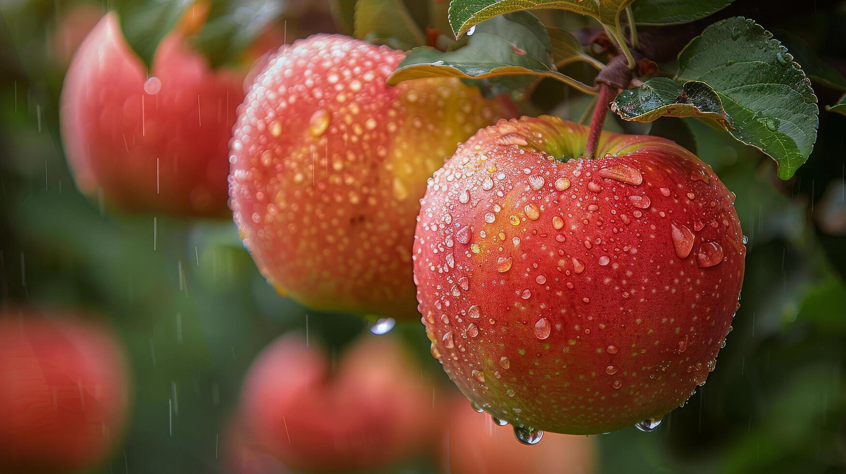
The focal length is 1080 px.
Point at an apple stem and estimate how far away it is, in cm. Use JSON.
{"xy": [598, 118], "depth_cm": 27.2}
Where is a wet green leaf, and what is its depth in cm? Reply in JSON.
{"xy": [740, 91], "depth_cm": 25.2}
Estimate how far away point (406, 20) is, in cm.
35.1
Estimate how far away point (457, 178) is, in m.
0.27
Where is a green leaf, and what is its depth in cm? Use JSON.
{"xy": [489, 54], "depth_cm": 28.0}
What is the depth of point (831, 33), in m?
0.33
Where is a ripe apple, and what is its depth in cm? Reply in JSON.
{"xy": [576, 276], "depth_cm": 25.2}
